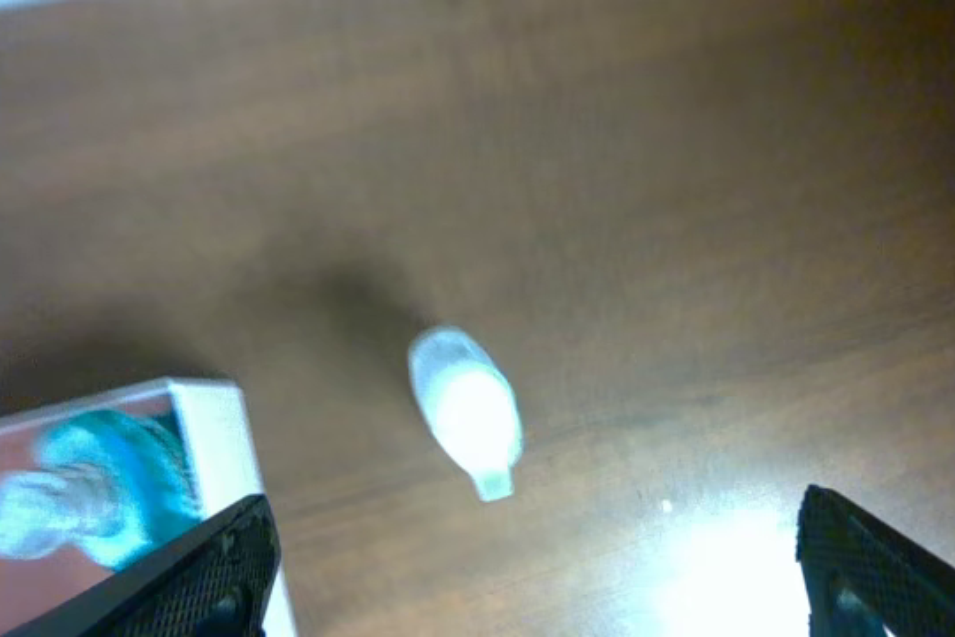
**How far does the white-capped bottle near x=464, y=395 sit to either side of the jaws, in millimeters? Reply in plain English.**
Seen from the wrist camera, the white-capped bottle near x=464, y=395 is offset from the fingertips by 23 mm left.

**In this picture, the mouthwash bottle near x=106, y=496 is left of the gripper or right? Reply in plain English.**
Relative to the end effector, the mouthwash bottle near x=106, y=496 falls on the left.

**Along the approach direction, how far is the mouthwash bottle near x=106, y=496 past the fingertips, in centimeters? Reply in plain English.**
In the pointing direction, the distance still to close between the jaws and the mouthwash bottle near x=106, y=496 is 10.7 cm.

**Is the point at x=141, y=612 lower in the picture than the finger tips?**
Yes.

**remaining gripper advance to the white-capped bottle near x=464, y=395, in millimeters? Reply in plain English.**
Looking down the gripper's axis, the fingertips are behind the white-capped bottle near x=464, y=395 by 140 mm.

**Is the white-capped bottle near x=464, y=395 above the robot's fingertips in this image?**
Yes.

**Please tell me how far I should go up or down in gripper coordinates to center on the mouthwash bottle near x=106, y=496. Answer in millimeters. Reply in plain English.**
For the arm to point straight at the mouthwash bottle near x=106, y=496, its up/down shift in the gripper's own frame is 91 mm down.

